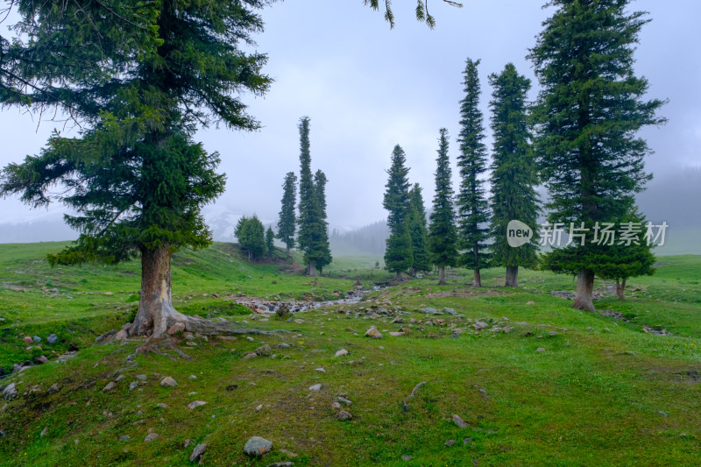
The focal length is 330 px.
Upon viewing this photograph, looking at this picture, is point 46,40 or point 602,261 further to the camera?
point 602,261

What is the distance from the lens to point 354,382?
6.92 meters

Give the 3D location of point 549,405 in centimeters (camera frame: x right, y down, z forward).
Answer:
(356, 307, 598)

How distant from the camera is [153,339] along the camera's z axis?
9.75 metres

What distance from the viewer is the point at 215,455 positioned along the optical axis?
462 centimetres

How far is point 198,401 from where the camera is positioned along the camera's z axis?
6332mm

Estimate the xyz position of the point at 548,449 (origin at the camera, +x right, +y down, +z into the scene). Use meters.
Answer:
(2.73, 2.98, 4.61)

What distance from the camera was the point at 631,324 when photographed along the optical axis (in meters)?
17.0

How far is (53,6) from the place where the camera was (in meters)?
5.03

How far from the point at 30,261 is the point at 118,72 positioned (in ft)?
93.6

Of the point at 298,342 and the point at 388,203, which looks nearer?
the point at 298,342

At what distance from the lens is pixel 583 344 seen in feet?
32.8

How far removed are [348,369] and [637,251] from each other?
19.2 meters

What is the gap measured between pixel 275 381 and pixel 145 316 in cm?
608

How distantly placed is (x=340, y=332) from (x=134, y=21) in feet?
35.4

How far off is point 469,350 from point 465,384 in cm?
360

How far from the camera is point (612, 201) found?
18.0 m

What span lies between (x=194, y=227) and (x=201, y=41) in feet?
20.4

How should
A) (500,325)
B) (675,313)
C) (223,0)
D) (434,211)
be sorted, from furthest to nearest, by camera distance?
(434,211), (675,313), (500,325), (223,0)

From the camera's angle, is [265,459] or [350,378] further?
[350,378]

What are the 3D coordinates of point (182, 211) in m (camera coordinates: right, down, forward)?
(-5.38, -0.70, 10.72)

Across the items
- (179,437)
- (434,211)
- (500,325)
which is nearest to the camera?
(179,437)

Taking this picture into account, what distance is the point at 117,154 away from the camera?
32.2ft
